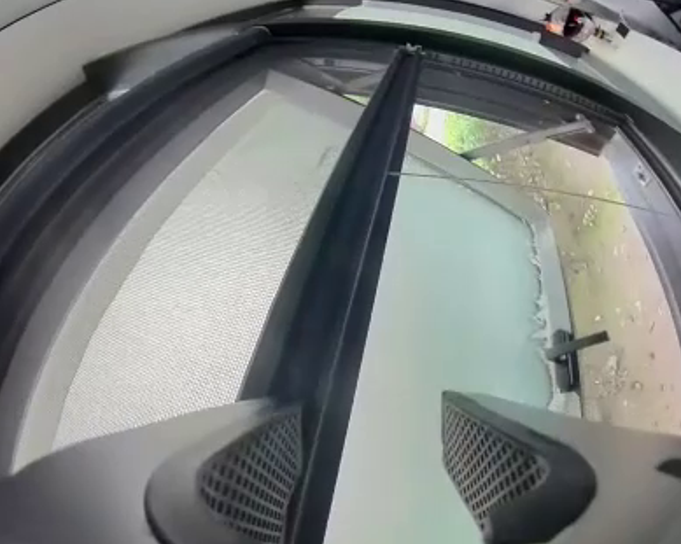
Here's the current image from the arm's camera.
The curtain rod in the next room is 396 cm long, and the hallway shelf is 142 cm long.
- Between the point at (167,296) and the surface at (477,142), how far is it? Round it.
- 64 centimeters
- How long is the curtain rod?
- 396 cm
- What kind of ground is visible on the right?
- Bare, brownish ground
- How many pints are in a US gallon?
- 8 pints
- What's the depth to the surface at (489,303)? Round it.
- 42 centimeters
- The surface at (259,60) is how far from the camera? Round it.
- 43 centimeters
- How much distance separates the camera from the point at (167,296)? Round it.
- 29 centimeters
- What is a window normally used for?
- It lets in light and fresh air.
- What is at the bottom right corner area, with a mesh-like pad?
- A gripper finger
